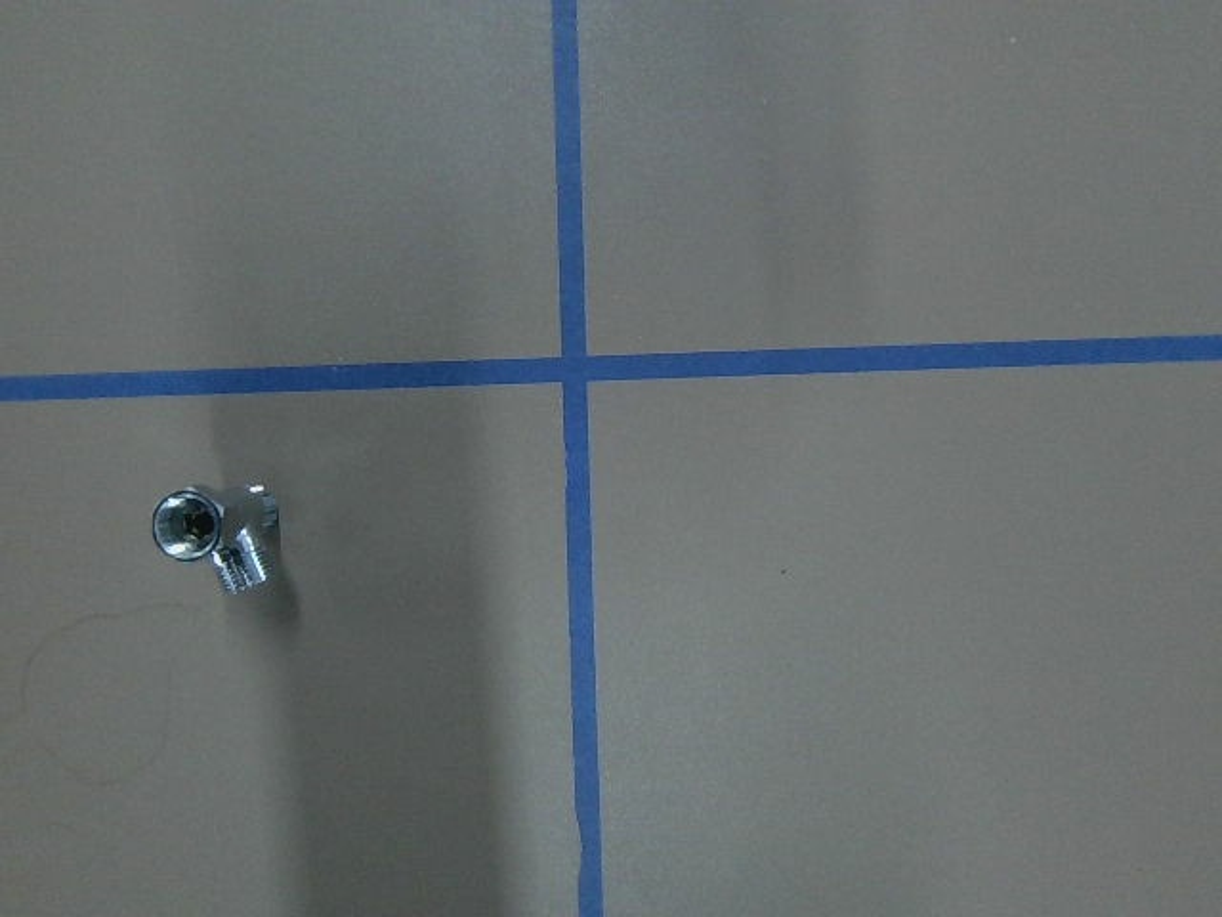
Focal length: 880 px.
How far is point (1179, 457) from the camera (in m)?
0.35
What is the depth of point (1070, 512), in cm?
35.5
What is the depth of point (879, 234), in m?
0.35
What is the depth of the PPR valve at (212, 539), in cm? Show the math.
Physical size ≈ 3.9 cm
Edges: (155, 539), (264, 539)
Size in the image = 264 − 155 = 109 px
Distance from the camera = focal length × physical size / size in the image = 880 × 3.9 / 109 = 31.5 cm
